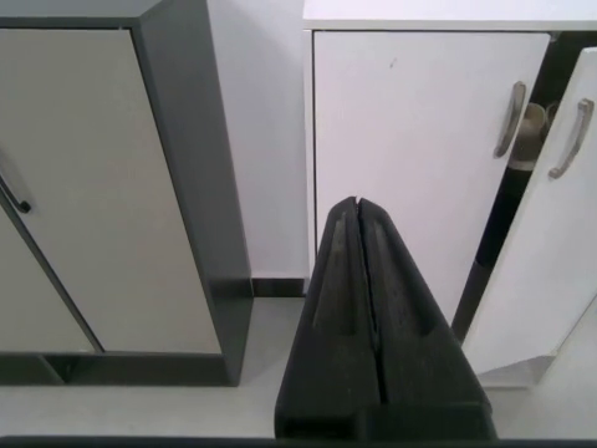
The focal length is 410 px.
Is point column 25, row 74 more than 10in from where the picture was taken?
Yes.
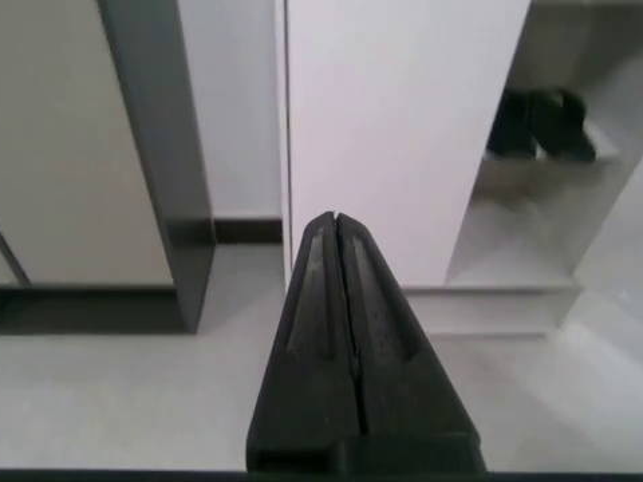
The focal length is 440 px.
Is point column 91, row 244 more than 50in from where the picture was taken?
No.
